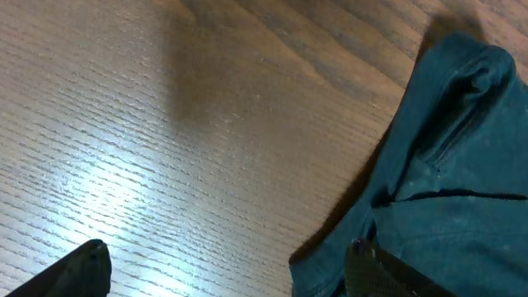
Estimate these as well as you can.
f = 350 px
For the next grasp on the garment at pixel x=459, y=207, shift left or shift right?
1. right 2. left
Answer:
1
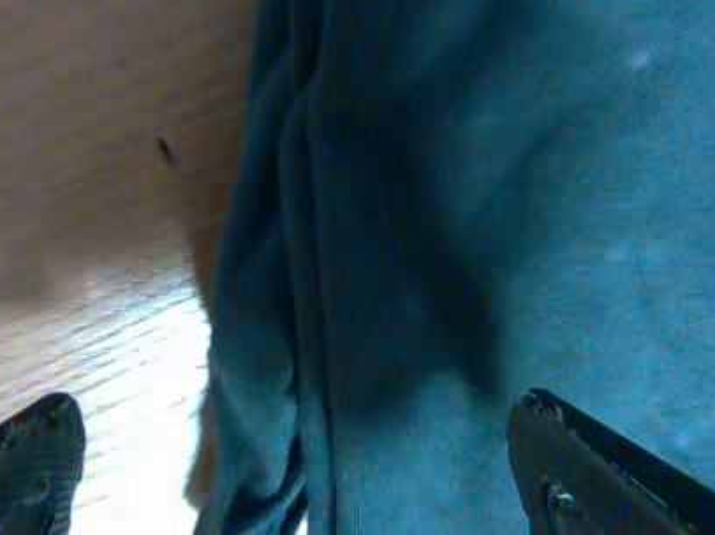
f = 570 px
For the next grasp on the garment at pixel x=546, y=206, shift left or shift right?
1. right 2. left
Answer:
1
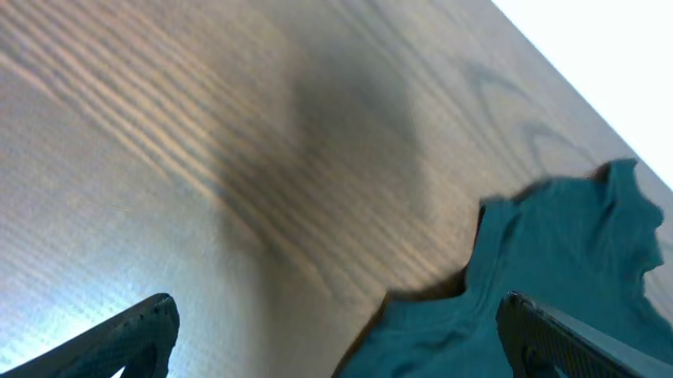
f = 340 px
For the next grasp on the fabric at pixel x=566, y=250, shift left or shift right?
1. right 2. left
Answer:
1
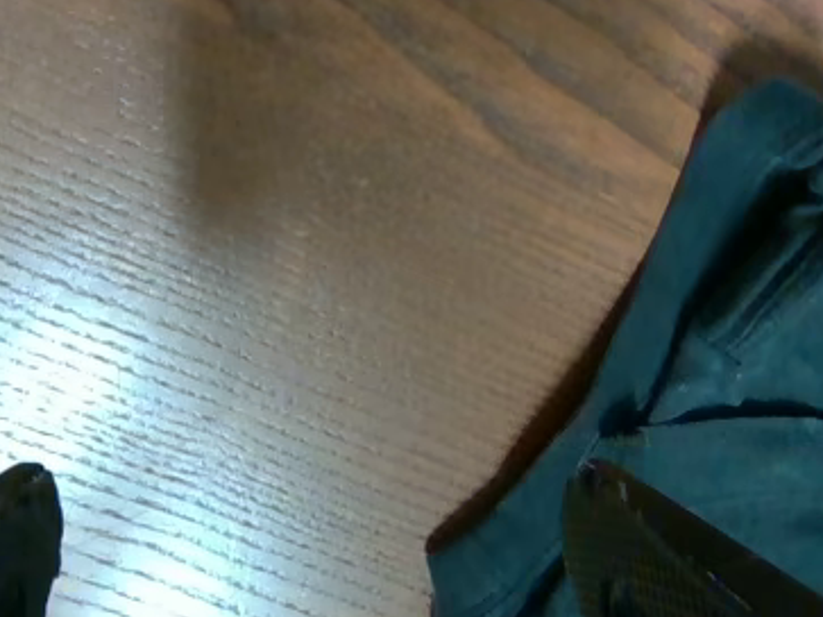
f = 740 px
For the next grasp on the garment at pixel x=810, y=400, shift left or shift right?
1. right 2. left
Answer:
1
